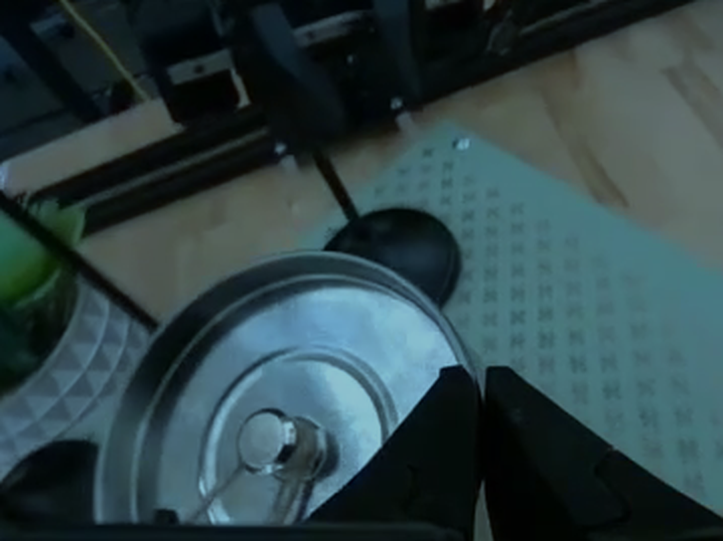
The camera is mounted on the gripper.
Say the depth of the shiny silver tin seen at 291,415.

131 mm.

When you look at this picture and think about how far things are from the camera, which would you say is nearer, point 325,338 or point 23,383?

Point 325,338.

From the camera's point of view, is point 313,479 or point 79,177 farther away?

Point 79,177.

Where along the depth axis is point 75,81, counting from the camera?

2264 mm.

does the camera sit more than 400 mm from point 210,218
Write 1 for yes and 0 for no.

1

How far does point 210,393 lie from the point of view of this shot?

142 mm.

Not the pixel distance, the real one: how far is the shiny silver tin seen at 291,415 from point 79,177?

595 mm.

